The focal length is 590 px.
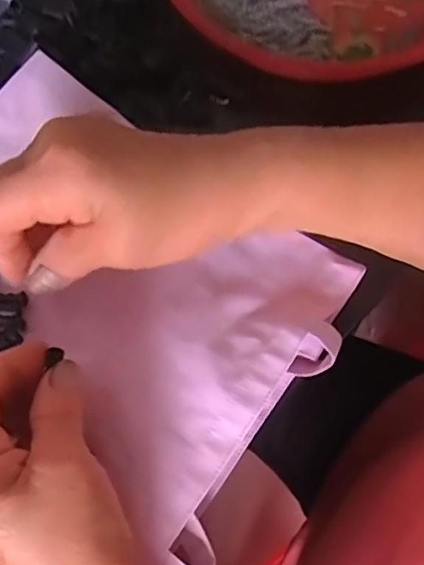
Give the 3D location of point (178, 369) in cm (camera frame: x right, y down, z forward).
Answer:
(-1.7, 4.7, 30.6)

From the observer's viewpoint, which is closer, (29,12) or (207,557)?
(207,557)

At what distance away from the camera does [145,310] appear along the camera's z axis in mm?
318

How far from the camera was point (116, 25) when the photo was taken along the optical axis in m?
0.409

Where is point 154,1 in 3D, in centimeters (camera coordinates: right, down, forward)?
(-3.7, -18.2, 42.7)

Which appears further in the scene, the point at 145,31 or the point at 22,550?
the point at 145,31

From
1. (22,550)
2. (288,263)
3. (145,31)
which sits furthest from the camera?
(145,31)

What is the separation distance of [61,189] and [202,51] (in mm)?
205

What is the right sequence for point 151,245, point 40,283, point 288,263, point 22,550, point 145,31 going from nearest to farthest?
point 22,550 → point 151,245 → point 40,283 → point 288,263 → point 145,31

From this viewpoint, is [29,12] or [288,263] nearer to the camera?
[288,263]

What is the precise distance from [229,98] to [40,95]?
12.0cm

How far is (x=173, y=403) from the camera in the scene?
300 mm

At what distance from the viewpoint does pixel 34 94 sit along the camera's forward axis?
383 millimetres

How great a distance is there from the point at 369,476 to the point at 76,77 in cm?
32.1

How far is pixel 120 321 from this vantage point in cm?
31.6

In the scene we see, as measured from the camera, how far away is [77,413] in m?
0.275

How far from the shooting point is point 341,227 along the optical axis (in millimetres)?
305

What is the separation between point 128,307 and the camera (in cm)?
31.8

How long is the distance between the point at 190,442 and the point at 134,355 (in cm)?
5.4

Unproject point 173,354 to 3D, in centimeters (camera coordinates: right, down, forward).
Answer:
(-2.0, 3.9, 31.0)

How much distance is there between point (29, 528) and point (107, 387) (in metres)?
0.093

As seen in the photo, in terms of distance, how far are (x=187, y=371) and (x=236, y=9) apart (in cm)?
26.5

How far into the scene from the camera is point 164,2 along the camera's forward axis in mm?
425
